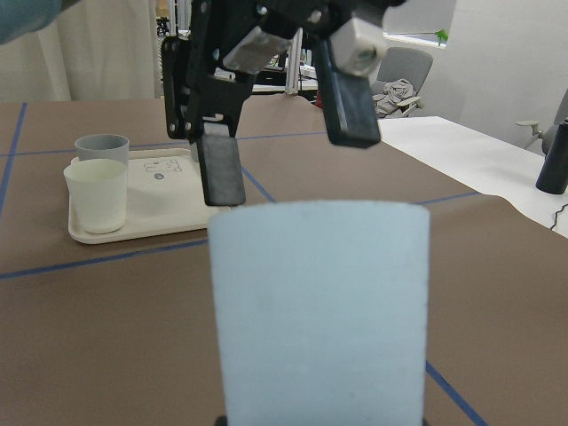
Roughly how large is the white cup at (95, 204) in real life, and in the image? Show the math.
Real size ≈ 10.0 cm
Edges: (95, 159), (95, 232)
Apparent size = 232 - 159 = 73 px
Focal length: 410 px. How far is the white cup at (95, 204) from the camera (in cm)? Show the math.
Distance from the camera = focal length * real size / apparent size = 410 * 10.0 / 73 = 56.2 cm
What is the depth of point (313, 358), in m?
0.099
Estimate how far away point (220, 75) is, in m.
0.247
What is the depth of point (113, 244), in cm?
54.0
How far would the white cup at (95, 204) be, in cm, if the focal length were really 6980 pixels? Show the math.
Distance from the camera = focal length * real size / apparent size = 6980 * 10.0 / 73 = 956.2 cm
